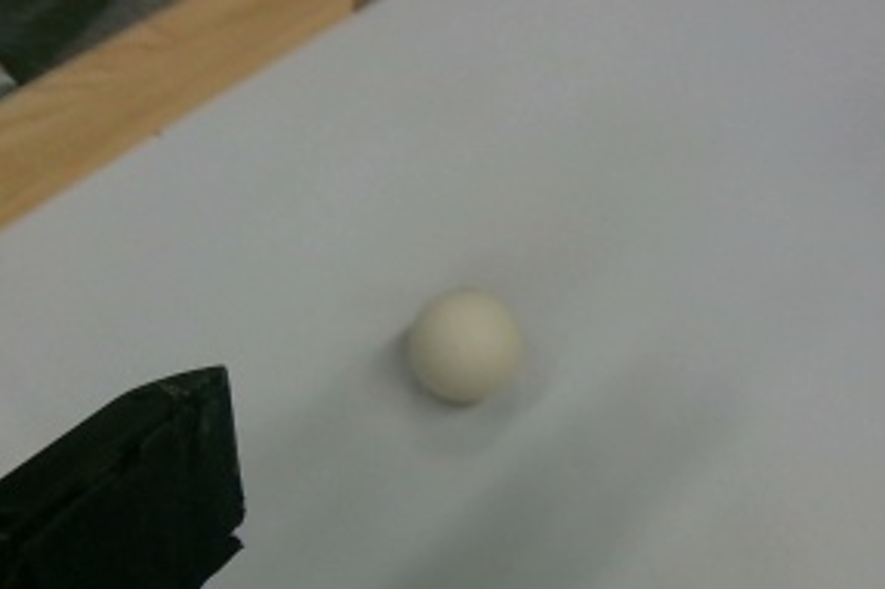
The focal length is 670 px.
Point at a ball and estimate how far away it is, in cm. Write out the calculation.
Position in the image: (464, 350)
Endpoints: (408, 371), (518, 324)
Size in the image = √((518 - 408)² + (371 - 324)²) = 120 px
True size ≈ 4.2 cm
Depth = focal length × true size / size in the image = 670 × 4.2 / 120 = 23.4 cm
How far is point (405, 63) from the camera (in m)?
0.32
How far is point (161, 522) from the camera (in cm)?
7.2
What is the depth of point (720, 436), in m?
0.25
